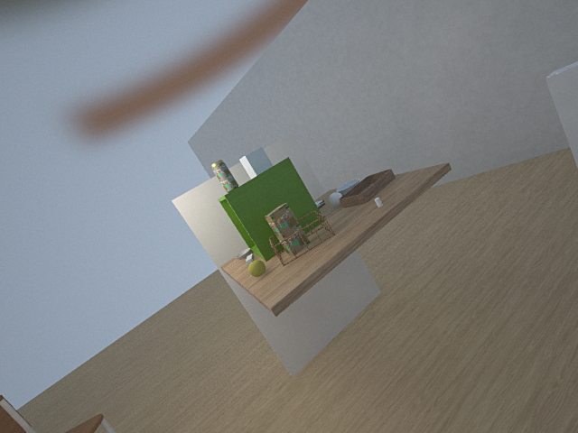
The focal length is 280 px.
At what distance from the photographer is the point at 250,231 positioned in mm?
1074

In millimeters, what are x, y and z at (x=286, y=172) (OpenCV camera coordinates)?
(-9, -177, 1117)

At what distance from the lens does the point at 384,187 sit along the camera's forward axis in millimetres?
1135

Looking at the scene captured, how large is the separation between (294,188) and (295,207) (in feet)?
0.266

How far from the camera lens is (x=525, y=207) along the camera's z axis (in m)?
1.963

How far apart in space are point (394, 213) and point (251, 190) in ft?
1.721

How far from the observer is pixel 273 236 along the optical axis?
1103 mm

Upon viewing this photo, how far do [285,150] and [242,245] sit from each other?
64.8 cm

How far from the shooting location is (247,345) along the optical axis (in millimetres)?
2306

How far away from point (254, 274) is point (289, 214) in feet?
0.805

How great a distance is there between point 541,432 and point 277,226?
42.26 inches

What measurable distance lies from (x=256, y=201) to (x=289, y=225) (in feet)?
0.603

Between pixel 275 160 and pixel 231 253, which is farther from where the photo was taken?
pixel 275 160

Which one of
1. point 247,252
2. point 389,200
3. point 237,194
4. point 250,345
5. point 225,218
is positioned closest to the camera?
point 389,200

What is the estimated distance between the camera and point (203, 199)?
1527 millimetres

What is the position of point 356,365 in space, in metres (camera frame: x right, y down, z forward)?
(0.369, 0.819, 1.517)

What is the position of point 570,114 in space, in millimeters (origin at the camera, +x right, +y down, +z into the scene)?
(1766, -643, 1737)

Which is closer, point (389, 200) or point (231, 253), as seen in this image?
point (389, 200)

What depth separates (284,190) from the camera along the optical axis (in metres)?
1.115

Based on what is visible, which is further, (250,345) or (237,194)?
(250,345)

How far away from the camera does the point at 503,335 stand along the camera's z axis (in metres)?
1.232

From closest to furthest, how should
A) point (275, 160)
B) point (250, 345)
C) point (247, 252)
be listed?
point (247, 252)
point (275, 160)
point (250, 345)

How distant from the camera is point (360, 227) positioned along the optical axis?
880 millimetres
